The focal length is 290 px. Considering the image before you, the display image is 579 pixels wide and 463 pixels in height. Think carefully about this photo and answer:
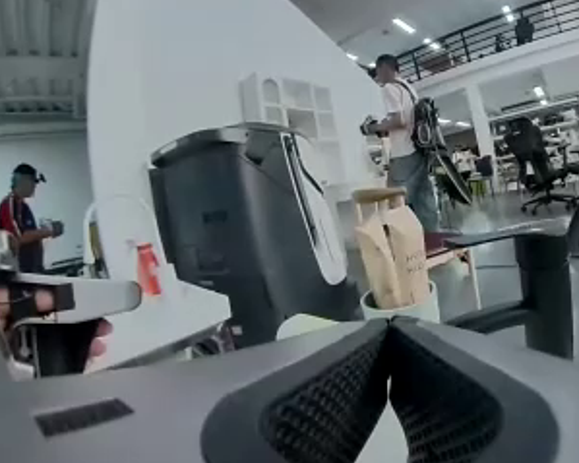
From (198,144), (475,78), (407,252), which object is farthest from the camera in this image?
(475,78)

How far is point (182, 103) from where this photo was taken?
2.073 meters

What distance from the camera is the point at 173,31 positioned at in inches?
77.73

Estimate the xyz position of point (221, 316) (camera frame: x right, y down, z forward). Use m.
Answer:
(-0.175, 0.215, 0.783)

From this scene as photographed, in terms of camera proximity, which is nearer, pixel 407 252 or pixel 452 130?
pixel 407 252

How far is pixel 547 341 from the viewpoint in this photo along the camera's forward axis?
160 mm

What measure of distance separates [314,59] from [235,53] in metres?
1.064

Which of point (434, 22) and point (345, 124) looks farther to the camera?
point (434, 22)

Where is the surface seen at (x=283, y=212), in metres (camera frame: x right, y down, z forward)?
(-0.025, -0.078, 1.241)

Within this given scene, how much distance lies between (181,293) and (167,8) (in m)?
2.165

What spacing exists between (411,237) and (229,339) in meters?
0.700

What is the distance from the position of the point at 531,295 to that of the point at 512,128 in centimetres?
319.0

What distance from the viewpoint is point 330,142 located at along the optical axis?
2.912m

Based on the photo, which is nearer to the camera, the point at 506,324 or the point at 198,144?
the point at 506,324

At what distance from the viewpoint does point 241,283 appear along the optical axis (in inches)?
45.97

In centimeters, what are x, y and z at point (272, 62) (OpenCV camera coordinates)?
(-26.0, -163.7, 267.2)

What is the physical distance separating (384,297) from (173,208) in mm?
1174

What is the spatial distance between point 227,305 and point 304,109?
7.657 feet

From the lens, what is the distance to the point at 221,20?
2.293 meters

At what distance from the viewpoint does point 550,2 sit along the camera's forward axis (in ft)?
9.240

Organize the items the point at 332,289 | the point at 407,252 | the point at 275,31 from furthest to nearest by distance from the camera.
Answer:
the point at 275,31 > the point at 332,289 > the point at 407,252

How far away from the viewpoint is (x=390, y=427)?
10.61 inches

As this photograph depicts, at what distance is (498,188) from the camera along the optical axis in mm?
4164
